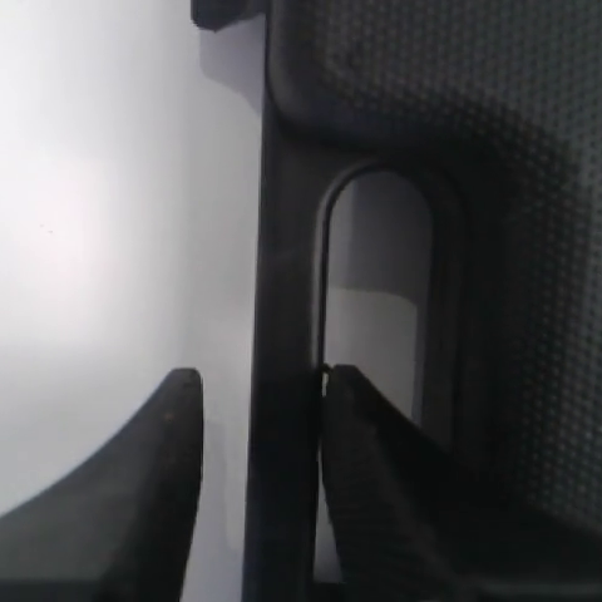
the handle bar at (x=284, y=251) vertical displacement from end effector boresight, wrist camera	Up 3.4 cm.
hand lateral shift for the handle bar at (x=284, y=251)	Right 0.4 cm.
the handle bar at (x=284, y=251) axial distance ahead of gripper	1.2 cm.
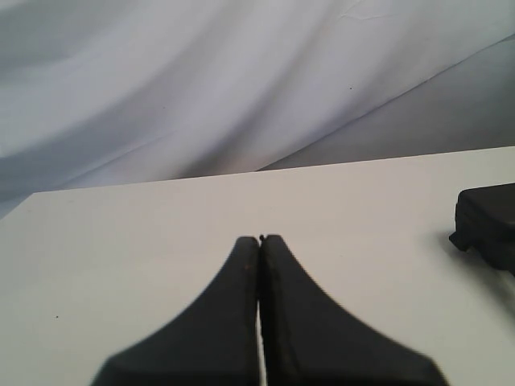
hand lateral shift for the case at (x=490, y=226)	Right 23.2 cm.
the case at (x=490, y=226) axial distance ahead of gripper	25.5 cm.
